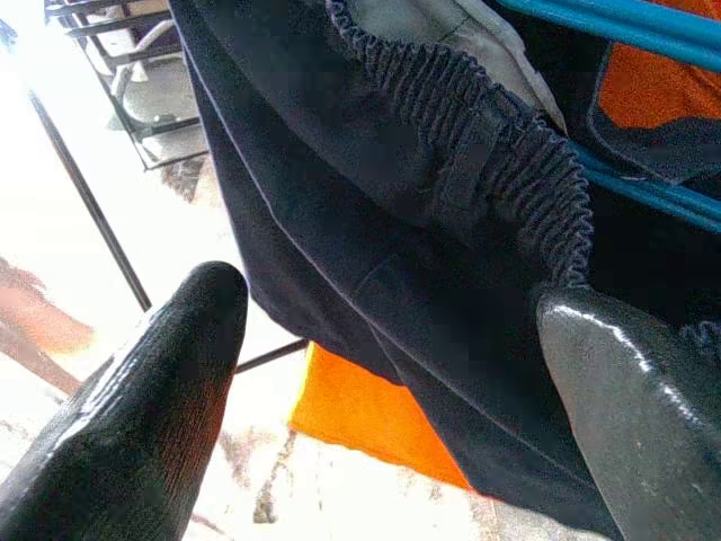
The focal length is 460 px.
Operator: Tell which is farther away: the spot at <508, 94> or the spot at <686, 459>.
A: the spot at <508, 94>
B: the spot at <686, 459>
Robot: A: the spot at <508, 94>
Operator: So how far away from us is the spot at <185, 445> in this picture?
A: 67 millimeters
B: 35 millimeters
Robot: A: 67 millimeters
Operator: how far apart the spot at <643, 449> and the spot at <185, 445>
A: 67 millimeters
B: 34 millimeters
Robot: A: 67 millimeters
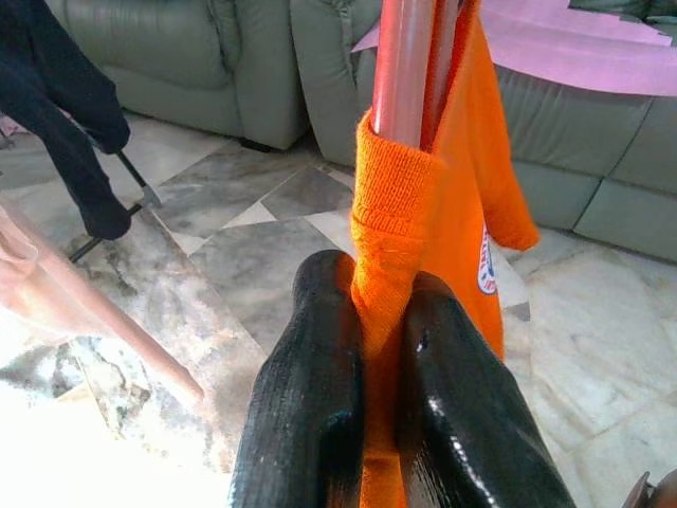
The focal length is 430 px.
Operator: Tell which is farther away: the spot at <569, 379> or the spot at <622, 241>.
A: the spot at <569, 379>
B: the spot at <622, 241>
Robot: B: the spot at <622, 241>
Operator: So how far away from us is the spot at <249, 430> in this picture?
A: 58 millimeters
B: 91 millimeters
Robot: A: 58 millimeters
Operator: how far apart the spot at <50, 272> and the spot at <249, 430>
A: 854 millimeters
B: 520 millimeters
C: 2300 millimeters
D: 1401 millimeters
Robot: B: 520 millimeters
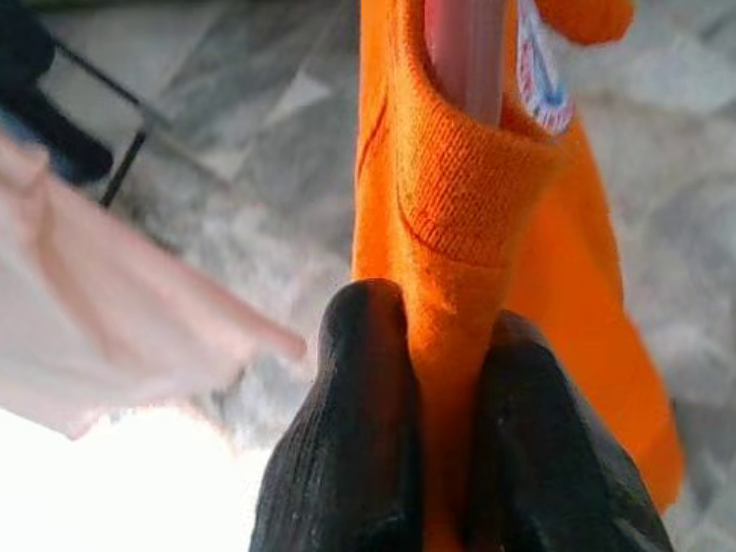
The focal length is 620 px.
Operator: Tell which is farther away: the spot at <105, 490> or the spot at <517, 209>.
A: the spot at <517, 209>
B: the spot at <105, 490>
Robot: B: the spot at <105, 490>
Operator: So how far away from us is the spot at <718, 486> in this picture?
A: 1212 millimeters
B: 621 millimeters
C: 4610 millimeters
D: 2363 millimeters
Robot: B: 621 millimeters
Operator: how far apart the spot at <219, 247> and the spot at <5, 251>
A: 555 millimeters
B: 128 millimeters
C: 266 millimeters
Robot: A: 555 millimeters
